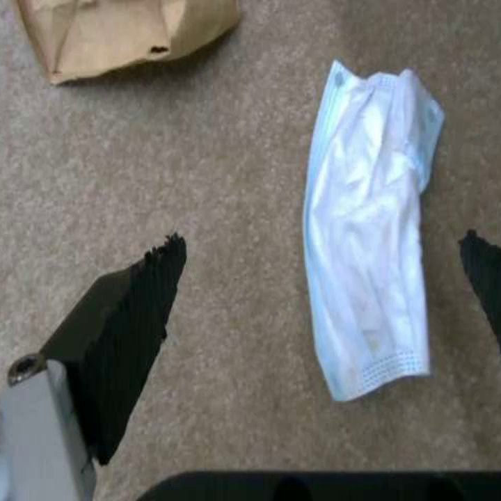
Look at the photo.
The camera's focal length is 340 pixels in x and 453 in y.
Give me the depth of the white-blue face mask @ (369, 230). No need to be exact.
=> approx. 18 cm
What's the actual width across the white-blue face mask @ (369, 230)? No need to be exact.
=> approx. 6 cm
